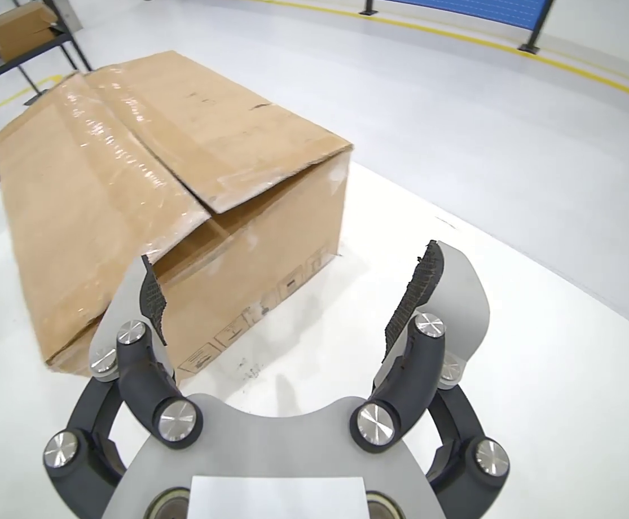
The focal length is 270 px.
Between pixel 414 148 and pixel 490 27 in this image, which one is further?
pixel 490 27

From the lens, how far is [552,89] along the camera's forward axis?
5.480ft

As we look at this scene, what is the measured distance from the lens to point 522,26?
6.118 ft

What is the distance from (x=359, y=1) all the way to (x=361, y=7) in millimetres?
58

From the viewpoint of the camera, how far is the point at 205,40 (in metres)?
2.20

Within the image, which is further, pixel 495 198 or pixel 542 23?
pixel 542 23

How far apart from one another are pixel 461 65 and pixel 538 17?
723mm

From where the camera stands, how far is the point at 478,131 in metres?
1.44

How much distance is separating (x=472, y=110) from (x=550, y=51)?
3.870ft

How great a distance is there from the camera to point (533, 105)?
1.58 m

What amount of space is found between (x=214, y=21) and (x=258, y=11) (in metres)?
0.48

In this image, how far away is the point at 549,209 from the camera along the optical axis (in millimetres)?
1170

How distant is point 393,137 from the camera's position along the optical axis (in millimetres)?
1424

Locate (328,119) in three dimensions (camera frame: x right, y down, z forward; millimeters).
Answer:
(62, -803, 1520)

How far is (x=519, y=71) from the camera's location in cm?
179.0

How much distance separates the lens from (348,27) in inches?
87.06

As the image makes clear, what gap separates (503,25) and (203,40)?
255.2cm

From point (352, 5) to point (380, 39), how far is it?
0.89 metres

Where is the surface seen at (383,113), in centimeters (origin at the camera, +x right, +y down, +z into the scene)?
(38.3, -83.8, 153.8)

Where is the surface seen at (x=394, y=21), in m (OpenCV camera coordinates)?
(0.719, -2.133, 2.266)
